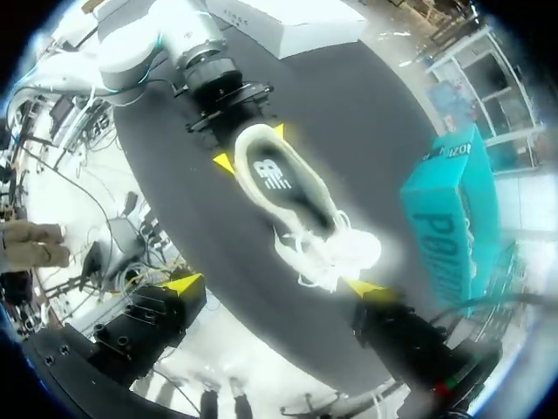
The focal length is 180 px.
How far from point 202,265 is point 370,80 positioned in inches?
21.83

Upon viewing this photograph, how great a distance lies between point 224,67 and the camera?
15.9 centimetres

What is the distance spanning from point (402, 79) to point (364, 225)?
0.461 m

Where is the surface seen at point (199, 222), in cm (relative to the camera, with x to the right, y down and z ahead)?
(-12.5, 1.7, 29.4)

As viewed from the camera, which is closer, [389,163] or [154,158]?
[154,158]

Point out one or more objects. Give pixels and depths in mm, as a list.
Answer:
- dark insole (273, 176): 263 mm

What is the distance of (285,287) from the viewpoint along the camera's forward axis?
1.016 ft

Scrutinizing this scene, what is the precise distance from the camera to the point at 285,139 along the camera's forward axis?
1.001 ft

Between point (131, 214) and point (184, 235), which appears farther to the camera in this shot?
point (131, 214)

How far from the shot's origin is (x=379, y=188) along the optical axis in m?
0.323

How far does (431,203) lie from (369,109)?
23.7 centimetres

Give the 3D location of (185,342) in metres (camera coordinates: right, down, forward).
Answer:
(-0.659, 0.978, 1.006)

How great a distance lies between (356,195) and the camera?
318 millimetres

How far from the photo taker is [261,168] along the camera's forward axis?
262 millimetres

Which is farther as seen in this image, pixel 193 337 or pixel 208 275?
pixel 193 337

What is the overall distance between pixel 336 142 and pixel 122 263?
1098 mm

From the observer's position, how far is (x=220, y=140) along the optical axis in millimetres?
294

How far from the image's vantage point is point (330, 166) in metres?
0.313
